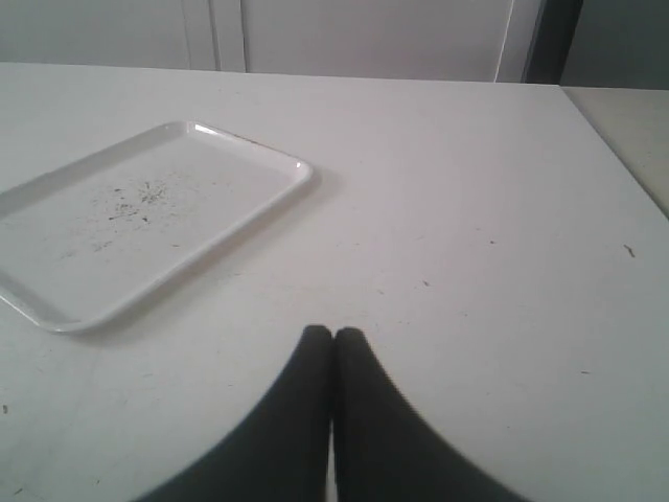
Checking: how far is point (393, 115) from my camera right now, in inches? That's 23.7 in.
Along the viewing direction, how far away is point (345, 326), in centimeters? 33.4 cm, roughly.
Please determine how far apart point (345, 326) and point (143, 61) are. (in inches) Somewhere around 40.1 in.
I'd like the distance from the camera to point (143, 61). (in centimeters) Roughly 115.0 cm from the viewpoint.
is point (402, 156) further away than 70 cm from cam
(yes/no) No
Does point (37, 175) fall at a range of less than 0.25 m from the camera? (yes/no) No
